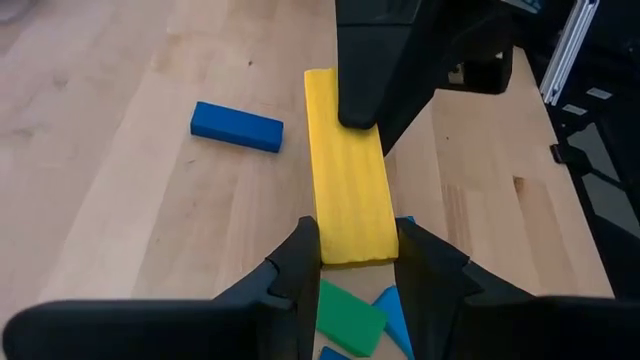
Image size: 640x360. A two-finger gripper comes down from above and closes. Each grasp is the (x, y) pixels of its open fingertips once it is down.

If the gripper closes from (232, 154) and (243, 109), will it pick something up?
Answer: Yes

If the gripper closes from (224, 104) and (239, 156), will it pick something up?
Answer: Yes

